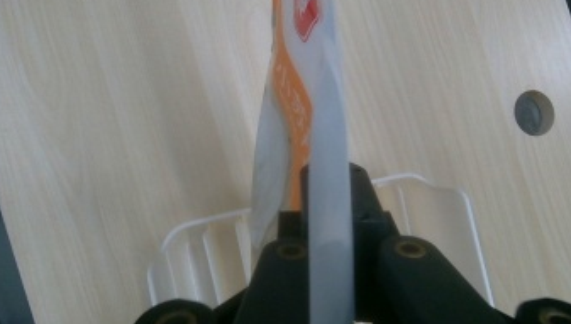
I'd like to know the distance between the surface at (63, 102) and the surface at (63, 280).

It's about 15cm.

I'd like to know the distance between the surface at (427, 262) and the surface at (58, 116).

It's about 34cm.

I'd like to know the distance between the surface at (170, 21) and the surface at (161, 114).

It's about 9cm.

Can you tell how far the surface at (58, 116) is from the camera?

Close to 32cm.

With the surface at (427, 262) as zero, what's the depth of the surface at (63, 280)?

25cm farther.

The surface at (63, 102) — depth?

That's 33cm.

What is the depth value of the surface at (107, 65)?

Close to 33cm.

